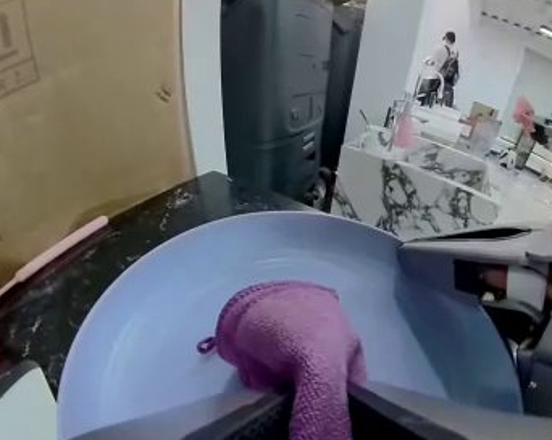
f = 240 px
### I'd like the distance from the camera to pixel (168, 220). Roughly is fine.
Estimated at 0.27 m.

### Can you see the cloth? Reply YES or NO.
YES.

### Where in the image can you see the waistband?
This photo doesn't show any waistband.

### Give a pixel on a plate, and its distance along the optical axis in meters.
(146, 319), 0.15 m

